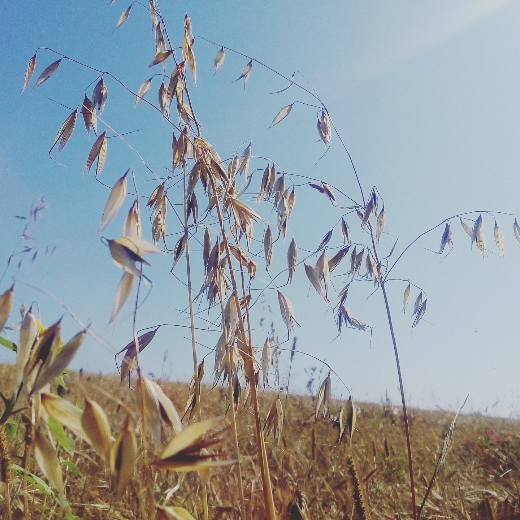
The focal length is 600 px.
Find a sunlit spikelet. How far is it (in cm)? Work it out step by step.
Pixel: (25, 343)
Edge pixels: (15, 390), (31, 306)
Size in pixels = √((31 − 15)² + (390 − 306)²) = 86 px
True size ≈ 2.4 cm
Depth = focal length × true size / size in pixels = 600 × 2.4 / 86 = 16.7 cm
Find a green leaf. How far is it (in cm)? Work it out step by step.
Pixel: (33, 479)
Edge pixels: (10, 464), (52, 493)
Size in pixels = √((52 − 10)² + (493 − 464)²) = 51 px
True size ≈ 2.2 cm
Depth = focal length × true size / size in pixels = 600 × 2.2 / 51 = 25.9 cm
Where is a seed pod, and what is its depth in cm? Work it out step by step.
Pixel: (122, 459)
Edge pixels: (117, 498), (128, 419)
Size in pixels = √((128 − 117)² + (498 − 419)²) = 80 px
True size ≈ 2.0 cm
Depth = focal length × true size / size in pixels = 600 × 2.0 / 80 = 15.0 cm
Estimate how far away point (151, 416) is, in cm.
15.8
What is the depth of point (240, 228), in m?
0.277
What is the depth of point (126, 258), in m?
0.154
